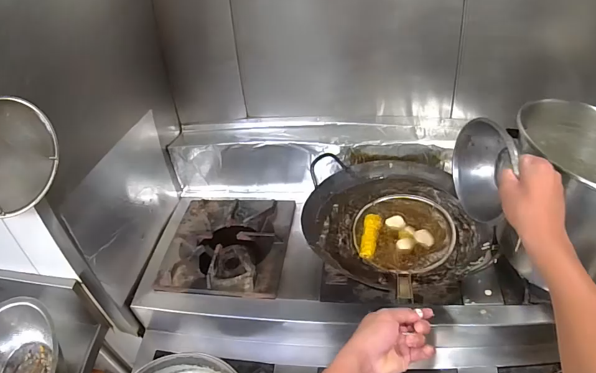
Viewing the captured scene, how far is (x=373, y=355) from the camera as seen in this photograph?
17.03 inches

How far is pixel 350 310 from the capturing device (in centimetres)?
76.0

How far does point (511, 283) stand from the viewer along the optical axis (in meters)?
0.715

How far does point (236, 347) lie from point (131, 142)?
1.781 feet

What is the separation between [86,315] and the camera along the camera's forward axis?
825mm

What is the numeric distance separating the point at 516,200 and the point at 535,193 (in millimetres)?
27

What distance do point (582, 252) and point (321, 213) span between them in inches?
22.48

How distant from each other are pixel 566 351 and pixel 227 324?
0.734 m

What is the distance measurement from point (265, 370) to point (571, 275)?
2.142 feet

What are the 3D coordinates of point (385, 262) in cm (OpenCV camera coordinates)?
(17.2, 14.9, 72.8)

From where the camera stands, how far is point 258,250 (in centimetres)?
93.3

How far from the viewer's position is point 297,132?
1.028 m

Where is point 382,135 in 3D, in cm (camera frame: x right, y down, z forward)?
(21.6, -13.5, 97.6)

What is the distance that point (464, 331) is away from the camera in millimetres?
733

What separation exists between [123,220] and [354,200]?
0.550 m

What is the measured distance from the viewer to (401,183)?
2.937 feet

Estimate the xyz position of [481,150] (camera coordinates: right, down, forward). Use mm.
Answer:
(280, -63, 543)

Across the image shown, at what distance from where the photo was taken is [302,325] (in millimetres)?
850
